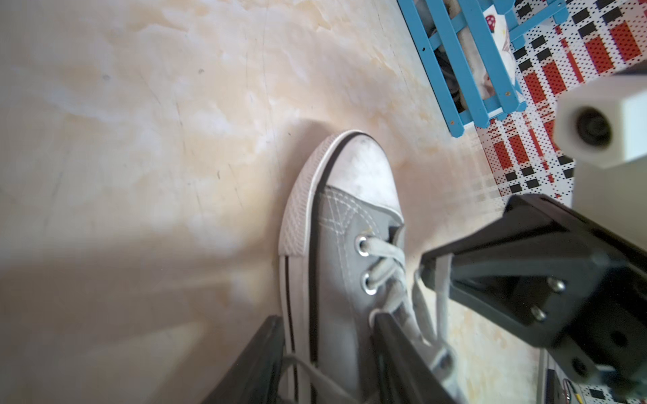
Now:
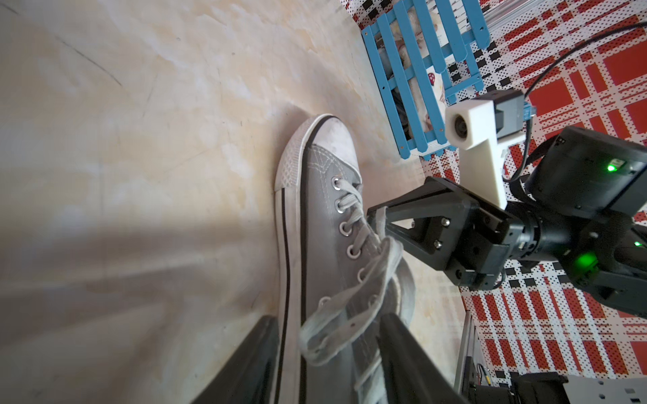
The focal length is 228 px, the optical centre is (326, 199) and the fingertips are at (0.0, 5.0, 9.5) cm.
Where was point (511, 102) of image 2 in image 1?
out of view
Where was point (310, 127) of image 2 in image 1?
[323, 159]
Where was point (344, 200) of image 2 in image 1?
[376, 271]
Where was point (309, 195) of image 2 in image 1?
[321, 274]
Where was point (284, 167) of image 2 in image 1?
[288, 224]
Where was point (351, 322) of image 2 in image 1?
out of view
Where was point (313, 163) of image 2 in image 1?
[327, 218]
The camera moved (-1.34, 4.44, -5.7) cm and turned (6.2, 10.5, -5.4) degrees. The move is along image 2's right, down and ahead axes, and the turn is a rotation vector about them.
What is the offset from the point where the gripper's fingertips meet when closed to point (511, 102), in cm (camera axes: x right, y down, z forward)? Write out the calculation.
Same point in image 1: out of view, so can't triangulate
Depth ≈ 16.7 cm
Right of the camera ≈ 13.6 cm
Down from the camera ≈ -6.7 cm
Offset = (right, down, depth) − fingertips = (13.6, -6.7, 16.7) − (0.0, 5.0, 9.5) = (13.6, -11.7, 7.2) cm
Would closing now pinch that exact spot? no
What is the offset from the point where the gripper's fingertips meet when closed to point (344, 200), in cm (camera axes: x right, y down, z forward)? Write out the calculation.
Same point in image 1: (376, 271)
Lens distortion: small
Corrected for the turn = (376, 271) rotated by (-6.2, -10.5, 5.4) degrees = (326, 300)
Disparity in y = 300 − 200 = 100 px
Pixels from centre = 300 − 199 = 101 px
Depth = (focal length × move down − pixels from centre × move ahead) / disparity = (228 × 4.44 − 101 × (-5.7)) / 100 = (1012.32 − (-575.7)) / 100 = 1588.02 / 100 = 15.9 cm
Right of the camera = (x − centre x) × depth / focal length = (344 − 326) × 15.9 / 228 = 1.3 cm
Down from the camera = (y − centre y) × depth / focal length = (200 − 199) × 15.9 / 228 = 0.1 cm
Offset = (right, down, depth) − fingertips = (1.3, 0.1, 15.9) − (0.0, 5.0, 9.5) = (1.3, -4.9, 6.4) cm
Would closing now pinch that exact spot? no
